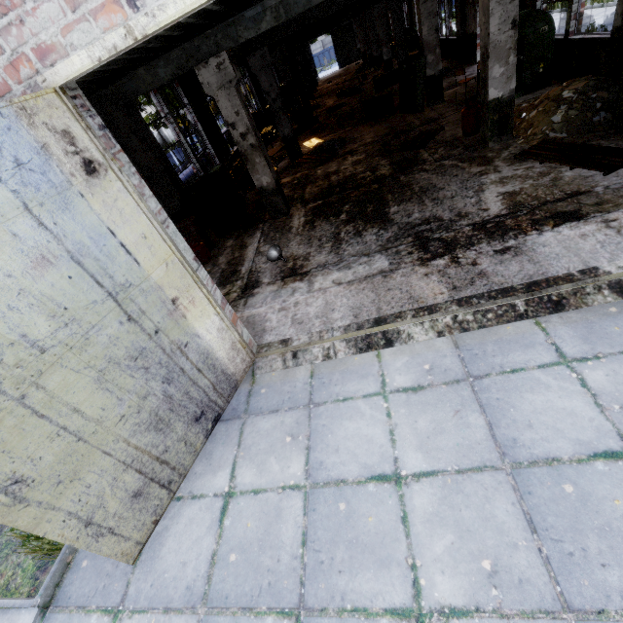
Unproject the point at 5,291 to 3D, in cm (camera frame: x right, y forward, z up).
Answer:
(-241, 246, 16)

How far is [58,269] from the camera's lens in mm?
2760

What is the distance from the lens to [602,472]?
2652 mm

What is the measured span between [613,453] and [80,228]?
520 centimetres

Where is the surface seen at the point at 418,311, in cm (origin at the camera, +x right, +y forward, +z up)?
(157, 460, -1)

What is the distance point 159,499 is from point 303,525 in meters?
1.74

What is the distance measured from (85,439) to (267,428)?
2000mm

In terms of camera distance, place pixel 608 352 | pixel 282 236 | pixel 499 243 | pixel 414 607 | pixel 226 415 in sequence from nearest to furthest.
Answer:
pixel 414 607 < pixel 608 352 < pixel 226 415 < pixel 499 243 < pixel 282 236

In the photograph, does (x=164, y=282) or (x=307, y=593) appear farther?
(x=164, y=282)

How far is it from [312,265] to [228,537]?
15.9 ft

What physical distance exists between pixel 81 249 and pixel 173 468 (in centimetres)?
267

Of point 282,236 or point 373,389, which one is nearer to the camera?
point 373,389

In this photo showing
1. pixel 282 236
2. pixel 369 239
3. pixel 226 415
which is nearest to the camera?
pixel 226 415

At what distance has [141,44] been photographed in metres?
5.98

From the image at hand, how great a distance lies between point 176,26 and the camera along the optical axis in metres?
6.31

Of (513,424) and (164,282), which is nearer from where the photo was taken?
(513,424)

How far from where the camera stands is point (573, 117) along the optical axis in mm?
6871

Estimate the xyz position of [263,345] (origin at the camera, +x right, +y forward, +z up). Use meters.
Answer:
(-0.82, 5.30, -0.57)

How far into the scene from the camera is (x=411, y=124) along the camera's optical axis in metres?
11.6

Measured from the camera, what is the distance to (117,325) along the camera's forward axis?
10.5 feet

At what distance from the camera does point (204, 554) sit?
329 centimetres

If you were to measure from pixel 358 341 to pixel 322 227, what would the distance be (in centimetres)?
412

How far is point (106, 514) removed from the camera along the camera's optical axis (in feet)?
10.2
